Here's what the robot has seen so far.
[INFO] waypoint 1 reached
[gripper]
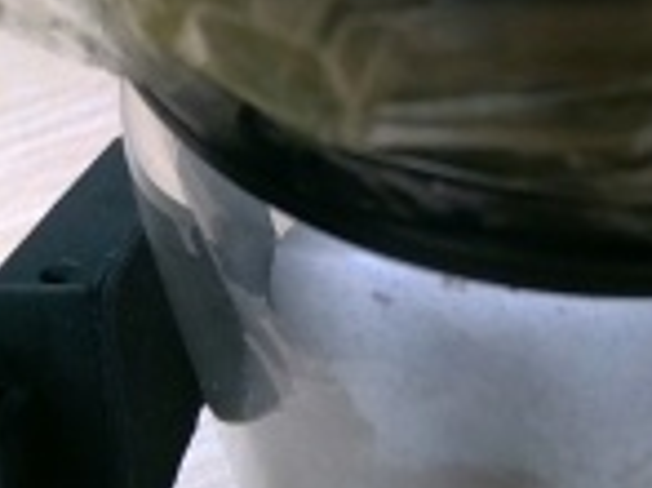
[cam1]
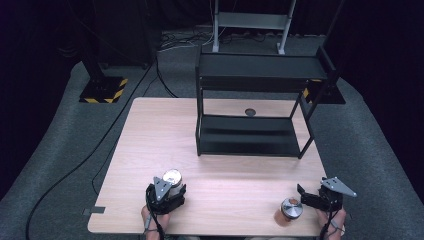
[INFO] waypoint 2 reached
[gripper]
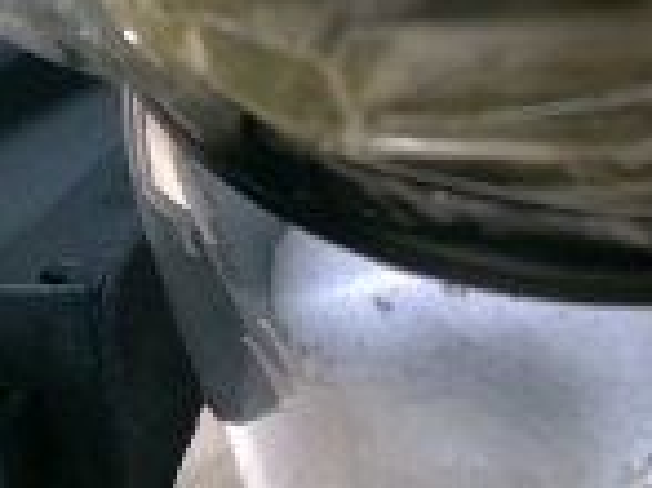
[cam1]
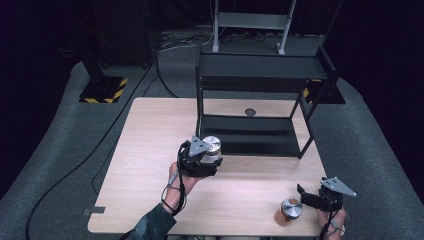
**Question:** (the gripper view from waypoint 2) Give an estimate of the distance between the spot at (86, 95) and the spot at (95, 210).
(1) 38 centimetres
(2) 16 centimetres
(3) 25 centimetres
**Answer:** 3

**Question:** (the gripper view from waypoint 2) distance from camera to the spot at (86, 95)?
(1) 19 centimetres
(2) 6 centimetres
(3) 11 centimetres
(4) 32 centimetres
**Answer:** 4

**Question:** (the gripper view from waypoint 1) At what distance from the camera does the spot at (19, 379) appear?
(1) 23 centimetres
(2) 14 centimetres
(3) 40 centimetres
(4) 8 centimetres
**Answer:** 4

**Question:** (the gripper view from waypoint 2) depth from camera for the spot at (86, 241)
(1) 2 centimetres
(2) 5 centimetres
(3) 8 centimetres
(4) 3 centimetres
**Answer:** 3

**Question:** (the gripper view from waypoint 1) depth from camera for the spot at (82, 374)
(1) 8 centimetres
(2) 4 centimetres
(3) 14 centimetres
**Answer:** 1

